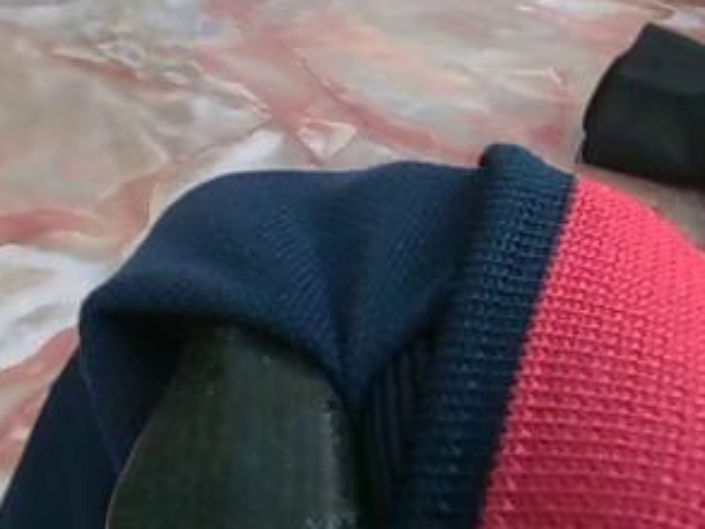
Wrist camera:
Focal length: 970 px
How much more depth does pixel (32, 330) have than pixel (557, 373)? 0.21 m.
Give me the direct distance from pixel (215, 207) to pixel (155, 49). 0.43 m.
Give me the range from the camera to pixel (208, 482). 0.06 m.
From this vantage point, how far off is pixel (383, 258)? 0.08 m.
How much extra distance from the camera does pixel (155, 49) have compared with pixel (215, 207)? 0.41 m.
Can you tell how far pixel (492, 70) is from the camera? 0.49 m.
